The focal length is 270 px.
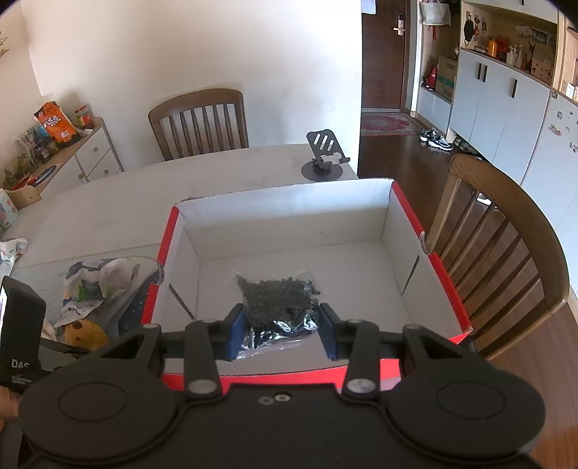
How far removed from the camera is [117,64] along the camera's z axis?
85.3 cm

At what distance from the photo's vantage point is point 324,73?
103.9 centimetres

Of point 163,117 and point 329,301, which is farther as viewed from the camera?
point 163,117

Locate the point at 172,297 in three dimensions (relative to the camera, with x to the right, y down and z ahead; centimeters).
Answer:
(-12.0, 5.5, 27.1)

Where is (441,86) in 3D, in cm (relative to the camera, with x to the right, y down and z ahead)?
(150.2, -152.8, 189.3)

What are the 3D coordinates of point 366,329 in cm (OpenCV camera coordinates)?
(2.9, 2.9, 8.9)

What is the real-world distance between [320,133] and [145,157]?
3.770 ft

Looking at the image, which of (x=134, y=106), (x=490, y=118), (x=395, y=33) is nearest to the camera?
(x=134, y=106)

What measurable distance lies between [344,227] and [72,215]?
0.655 m

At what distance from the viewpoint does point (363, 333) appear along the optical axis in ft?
0.283

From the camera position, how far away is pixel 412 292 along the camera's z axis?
0.288 m

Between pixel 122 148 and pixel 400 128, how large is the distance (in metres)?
2.420

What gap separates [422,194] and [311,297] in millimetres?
1801

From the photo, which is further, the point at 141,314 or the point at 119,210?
the point at 119,210

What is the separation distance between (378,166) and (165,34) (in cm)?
166.1

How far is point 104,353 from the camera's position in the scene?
2.51 inches

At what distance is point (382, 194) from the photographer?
327mm

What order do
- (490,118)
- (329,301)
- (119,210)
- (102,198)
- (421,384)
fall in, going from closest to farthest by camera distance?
(421,384) → (329,301) → (119,210) → (102,198) → (490,118)

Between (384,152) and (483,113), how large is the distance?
3.113 ft

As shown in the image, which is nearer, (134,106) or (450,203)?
(450,203)

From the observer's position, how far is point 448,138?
2.050 meters

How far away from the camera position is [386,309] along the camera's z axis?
315 mm

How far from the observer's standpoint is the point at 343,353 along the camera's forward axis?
0.099 m
